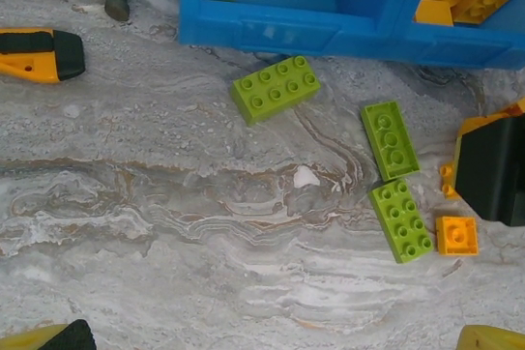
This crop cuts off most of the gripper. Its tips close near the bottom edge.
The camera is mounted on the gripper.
Side offset from my fingertips to the orange-and-black utility knife, in cm?
left by 17.4cm
You're trying to reach the green studs-up brick @ (401, 220). Move left or right?
right
Quick one: fingertip distance to the green eight-stud brick @ (276, 88), in cm?
22.9cm
How far is the orange-and-black utility knife displaced vertically from the end effector's aim, in the end effector frame, in cm?
up by 5.4cm
Checking alignment with the green upturned brick @ (390, 140): does the arm go left or right?
right
Left of the end effector or right of it, where's the small orange brick @ (456, 235)?
right
